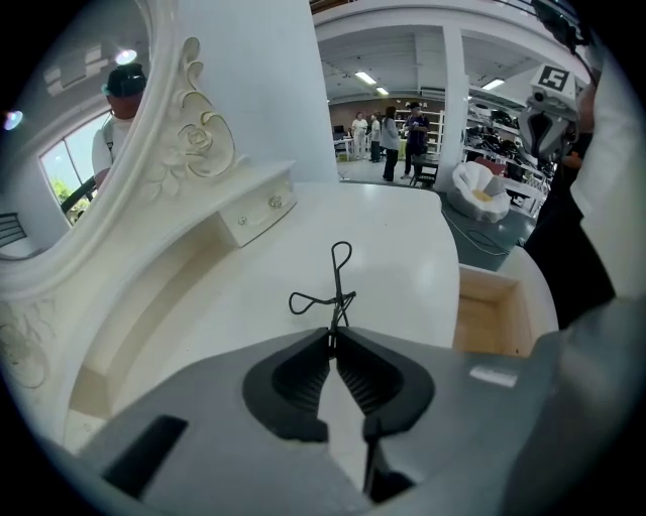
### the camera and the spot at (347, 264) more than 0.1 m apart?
Yes.

